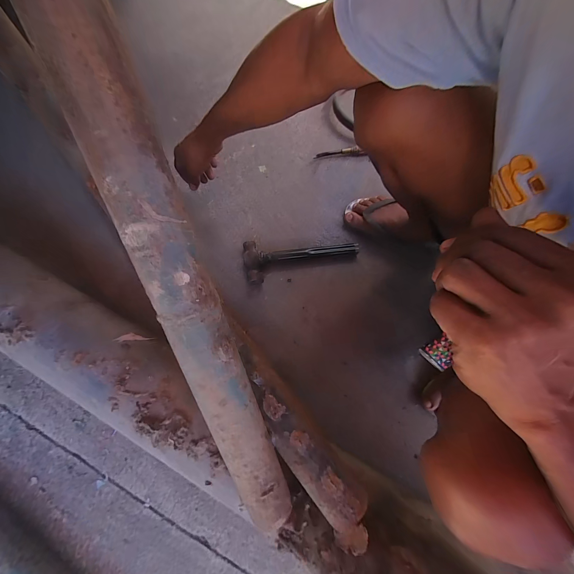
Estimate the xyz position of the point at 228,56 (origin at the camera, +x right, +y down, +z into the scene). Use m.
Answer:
(-0.192, -0.755, 0.862)

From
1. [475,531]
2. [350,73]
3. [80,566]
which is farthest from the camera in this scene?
[80,566]

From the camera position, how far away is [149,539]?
0.521 meters

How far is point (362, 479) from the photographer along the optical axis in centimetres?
39.2

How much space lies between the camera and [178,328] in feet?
0.799

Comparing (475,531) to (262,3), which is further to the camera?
(262,3)

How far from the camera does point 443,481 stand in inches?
9.28

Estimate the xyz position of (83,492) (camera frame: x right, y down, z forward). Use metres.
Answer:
(-0.421, 0.424, 0.542)

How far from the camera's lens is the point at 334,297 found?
2.063ft

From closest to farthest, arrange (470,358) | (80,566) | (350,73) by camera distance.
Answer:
(470,358)
(350,73)
(80,566)

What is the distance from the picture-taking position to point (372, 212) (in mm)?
620

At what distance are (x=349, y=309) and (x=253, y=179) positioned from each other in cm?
42.2

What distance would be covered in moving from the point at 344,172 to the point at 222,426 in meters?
0.660

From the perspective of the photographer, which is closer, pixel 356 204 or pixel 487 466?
pixel 487 466

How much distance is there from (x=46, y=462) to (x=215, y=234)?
0.612m

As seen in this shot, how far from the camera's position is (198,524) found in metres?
0.527

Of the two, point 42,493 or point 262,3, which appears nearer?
point 42,493

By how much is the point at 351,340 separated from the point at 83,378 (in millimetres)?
518

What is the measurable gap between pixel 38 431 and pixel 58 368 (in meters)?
0.259

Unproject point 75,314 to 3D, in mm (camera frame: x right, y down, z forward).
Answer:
(-392, 50, 487)

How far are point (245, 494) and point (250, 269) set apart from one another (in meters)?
0.419

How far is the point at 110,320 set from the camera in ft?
1.652

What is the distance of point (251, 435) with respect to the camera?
296 millimetres
